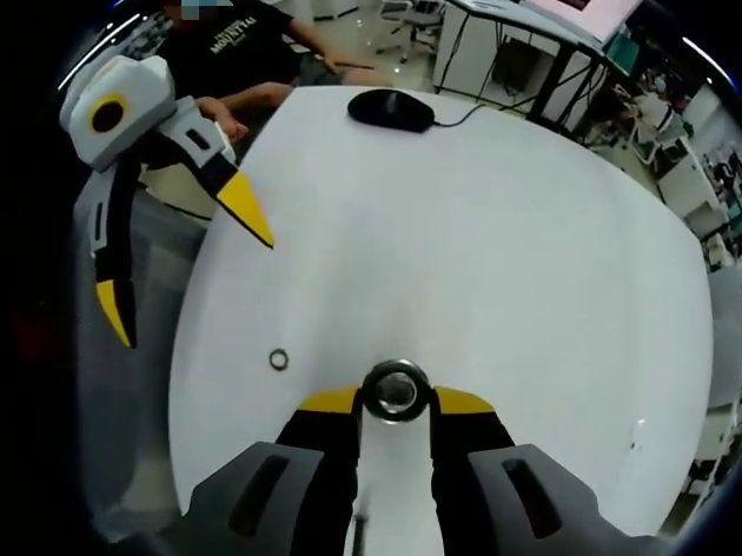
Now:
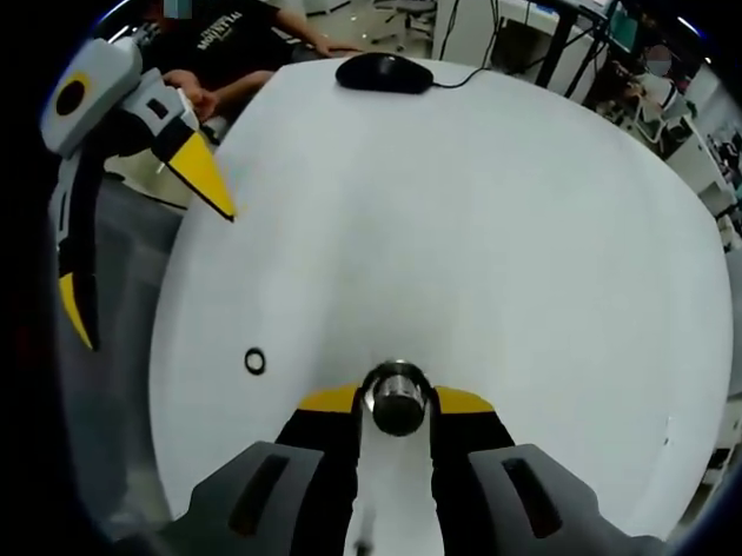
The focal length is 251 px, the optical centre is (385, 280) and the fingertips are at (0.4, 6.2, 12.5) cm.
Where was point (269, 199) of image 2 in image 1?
[287, 223]
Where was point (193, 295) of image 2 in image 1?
[218, 300]
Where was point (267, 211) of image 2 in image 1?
[287, 233]
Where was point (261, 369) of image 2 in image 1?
[284, 366]
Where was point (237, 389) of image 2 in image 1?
[258, 383]
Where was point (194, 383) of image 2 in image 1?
[218, 378]
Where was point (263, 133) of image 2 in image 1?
[279, 158]
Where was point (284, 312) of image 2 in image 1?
[301, 320]
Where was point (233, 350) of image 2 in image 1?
[257, 350]
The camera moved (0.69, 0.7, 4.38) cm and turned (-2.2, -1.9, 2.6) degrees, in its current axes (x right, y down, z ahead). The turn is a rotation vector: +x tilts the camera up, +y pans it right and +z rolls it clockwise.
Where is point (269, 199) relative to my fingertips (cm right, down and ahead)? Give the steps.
Same point in image 1: (287, 223)
Lens distortion: too large to triangulate
Depth ≈ 18.3 cm
Right of the camera ≈ -9.5 cm
Down from the camera ≈ -6.6 cm
From the fingertips = (right, down, depth) − fingertips = (-9.5, -6.6, 18.3) − (0.4, 6.2, 12.5) = (-9.9, -12.8, 5.8) cm
Is that point where the fingertips would close? no
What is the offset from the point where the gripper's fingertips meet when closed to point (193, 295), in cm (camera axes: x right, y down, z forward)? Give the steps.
Same point in image 1: (218, 300)
Lens distortion: too large to triangulate
Depth ≈ 16.4 cm
Right of the camera ≈ -16.0 cm
Down from the camera ≈ 1.2 cm
From the fingertips = (right, down, depth) − fingertips = (-16.0, 1.2, 16.4) − (0.4, 6.2, 12.5) = (-16.4, -5.0, 3.9) cm
Is that point where the fingertips would close? no
